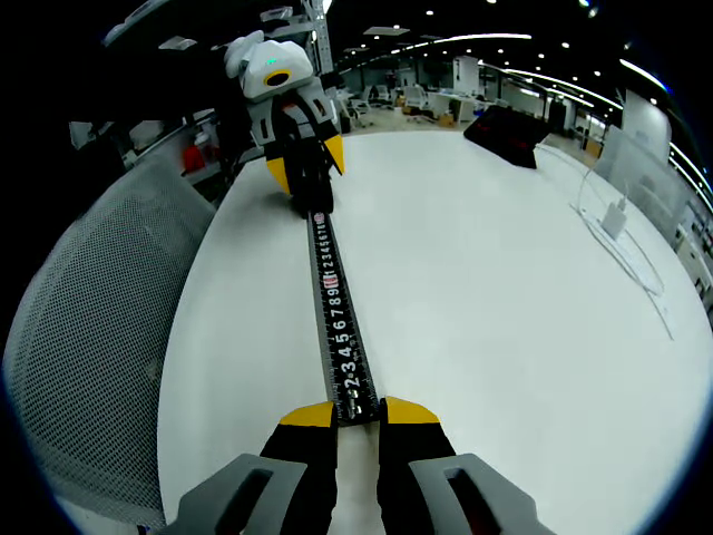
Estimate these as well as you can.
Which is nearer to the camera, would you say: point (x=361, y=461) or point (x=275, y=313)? Point (x=361, y=461)
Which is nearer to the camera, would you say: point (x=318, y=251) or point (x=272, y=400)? Point (x=272, y=400)
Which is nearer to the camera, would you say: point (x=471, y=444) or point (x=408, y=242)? Point (x=471, y=444)
